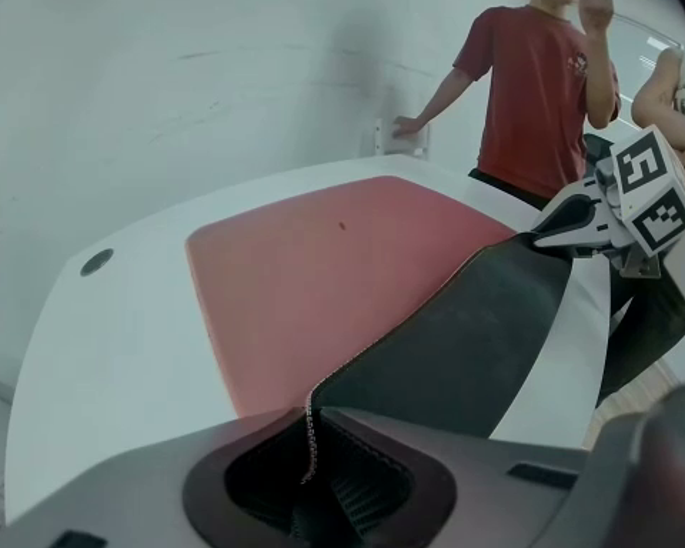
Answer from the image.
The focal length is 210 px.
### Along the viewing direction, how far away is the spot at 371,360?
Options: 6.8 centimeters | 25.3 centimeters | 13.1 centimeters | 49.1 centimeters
13.1 centimeters

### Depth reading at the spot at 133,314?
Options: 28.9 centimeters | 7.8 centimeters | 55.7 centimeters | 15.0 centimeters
15.0 centimeters

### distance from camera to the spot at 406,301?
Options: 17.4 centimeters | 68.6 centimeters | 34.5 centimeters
17.4 centimeters

